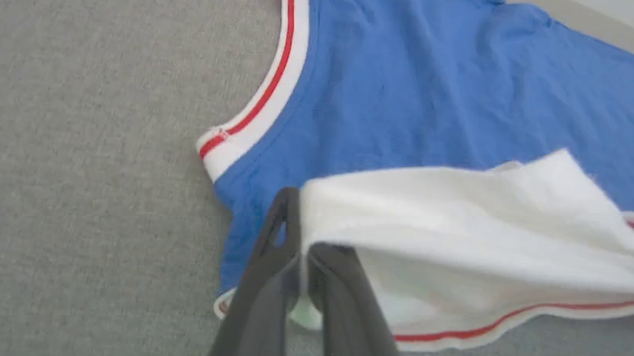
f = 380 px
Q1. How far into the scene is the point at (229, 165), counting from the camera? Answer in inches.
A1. Its depth is about 7.3 in.

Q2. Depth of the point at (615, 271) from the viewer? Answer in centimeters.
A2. I'd estimate 11.4 cm.

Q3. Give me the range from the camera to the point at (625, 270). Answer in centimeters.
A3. 11.5 cm.

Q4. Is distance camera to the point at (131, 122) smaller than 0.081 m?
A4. nope

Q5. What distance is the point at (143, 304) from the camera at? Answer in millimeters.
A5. About 158 mm from the camera.

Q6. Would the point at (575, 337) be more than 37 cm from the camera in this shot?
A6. nope

